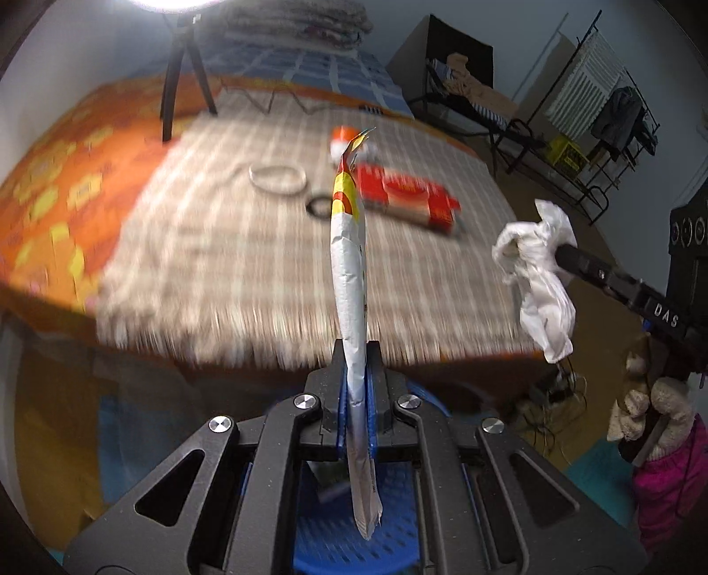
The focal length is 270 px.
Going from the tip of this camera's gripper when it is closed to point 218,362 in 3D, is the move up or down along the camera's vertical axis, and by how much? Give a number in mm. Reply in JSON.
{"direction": "down", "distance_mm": 33}

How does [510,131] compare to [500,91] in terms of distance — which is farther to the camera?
[500,91]

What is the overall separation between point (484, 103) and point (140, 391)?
1.796 m

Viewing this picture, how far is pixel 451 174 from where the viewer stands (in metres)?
0.500

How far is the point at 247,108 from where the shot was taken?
39.8 centimetres

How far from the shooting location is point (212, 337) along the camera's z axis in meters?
0.200

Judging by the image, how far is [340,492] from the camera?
1.214ft

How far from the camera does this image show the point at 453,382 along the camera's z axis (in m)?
0.338

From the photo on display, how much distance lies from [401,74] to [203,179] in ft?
6.054

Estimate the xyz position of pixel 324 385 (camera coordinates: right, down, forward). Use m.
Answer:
(-0.011, 0.037, 0.090)

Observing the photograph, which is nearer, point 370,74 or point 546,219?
point 546,219

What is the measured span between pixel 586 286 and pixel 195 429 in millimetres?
1991

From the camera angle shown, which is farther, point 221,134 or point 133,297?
point 221,134

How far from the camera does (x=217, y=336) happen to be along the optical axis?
0.202 m

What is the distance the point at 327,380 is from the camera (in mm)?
92

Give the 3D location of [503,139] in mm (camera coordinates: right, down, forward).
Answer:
(1253, -1181, 1828)

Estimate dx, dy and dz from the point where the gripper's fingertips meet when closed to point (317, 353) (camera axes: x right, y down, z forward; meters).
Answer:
(-0.031, 0.028, 0.093)

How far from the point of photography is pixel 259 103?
0.418m

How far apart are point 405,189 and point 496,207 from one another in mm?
282

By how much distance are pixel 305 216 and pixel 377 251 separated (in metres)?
0.090

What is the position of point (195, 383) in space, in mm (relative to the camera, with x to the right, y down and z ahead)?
(-215, 141, 304)

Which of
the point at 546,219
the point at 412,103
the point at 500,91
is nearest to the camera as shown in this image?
the point at 546,219

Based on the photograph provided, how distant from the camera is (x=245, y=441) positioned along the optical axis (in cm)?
6.6

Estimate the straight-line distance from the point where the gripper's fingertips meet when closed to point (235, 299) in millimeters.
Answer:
140

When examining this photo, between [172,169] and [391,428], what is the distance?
1.207 ft

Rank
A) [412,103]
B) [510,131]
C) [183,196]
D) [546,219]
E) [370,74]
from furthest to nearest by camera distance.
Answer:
[412,103], [510,131], [370,74], [183,196], [546,219]

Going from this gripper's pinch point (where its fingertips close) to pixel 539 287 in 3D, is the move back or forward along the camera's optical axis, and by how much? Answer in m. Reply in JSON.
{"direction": "forward", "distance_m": 0.025}
